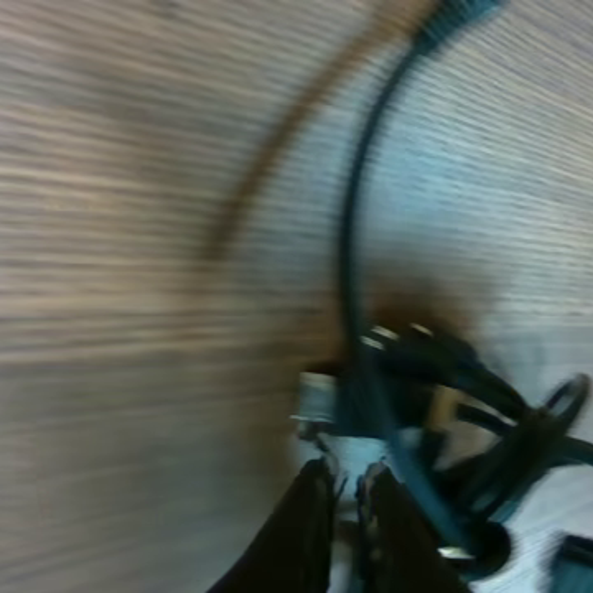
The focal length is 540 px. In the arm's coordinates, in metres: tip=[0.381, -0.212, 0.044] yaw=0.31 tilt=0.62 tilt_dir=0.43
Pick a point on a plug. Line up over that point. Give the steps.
Plug: pixel (430, 33)
Going straight down, the gripper lands at: (221, 358)
Error right in the picture ~ 0.064 m
Error up in the picture ~ 0.079 m
Picture right, in the arm's axes = (cos(yaw), sin(yaw)) = (cos(0.31), sin(0.31)) = (0.952, 0.305)
Picture up, in the arm's axes = (-sin(yaw), cos(yaw)) = (-0.305, 0.952)
Move = error right * picture right + error up * picture up = 0.064 * (0.952, 0.305) + 0.079 * (-0.305, 0.952) = (0.037, 0.095) m
New position = tip + move = (0.381, -0.212) + (0.037, 0.095) = (0.418, -0.117) m
Distance to move = sqrt(0.037**2 + 0.095**2) = 0.102 m
Lined up before moving (within 0.02 m)? 0.102 >= 0.02, so no
